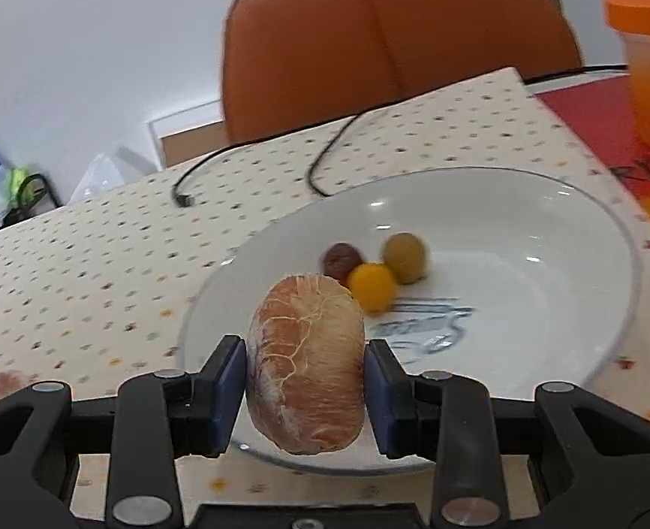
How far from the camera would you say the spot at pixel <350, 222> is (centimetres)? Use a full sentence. The distance from the camera to the spot at pixel <350, 222> is 32.4 centimeters.
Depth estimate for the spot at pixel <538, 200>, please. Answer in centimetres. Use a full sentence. The scene depth at the spot at pixel <538, 200> is 27.6 centimeters.
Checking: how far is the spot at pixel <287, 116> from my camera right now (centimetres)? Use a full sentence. The camera is separated from the spot at pixel <287, 116> by 62.9 centimeters.
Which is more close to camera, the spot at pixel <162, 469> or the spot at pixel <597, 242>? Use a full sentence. Looking at the spot at pixel <162, 469> and the spot at pixel <597, 242>, the camera sits closer to the spot at pixel <162, 469>.
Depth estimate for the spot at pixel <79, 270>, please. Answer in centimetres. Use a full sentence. Seen from the camera, the spot at pixel <79, 270> lies at a depth of 44.9 centimeters.
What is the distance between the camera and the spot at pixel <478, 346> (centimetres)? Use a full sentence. The scene depth at the spot at pixel <478, 346> is 24.3 centimeters.
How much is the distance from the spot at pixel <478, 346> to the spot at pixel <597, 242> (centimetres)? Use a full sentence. As the crow flies, the spot at pixel <478, 346> to the spot at pixel <597, 242> is 7.2 centimeters.
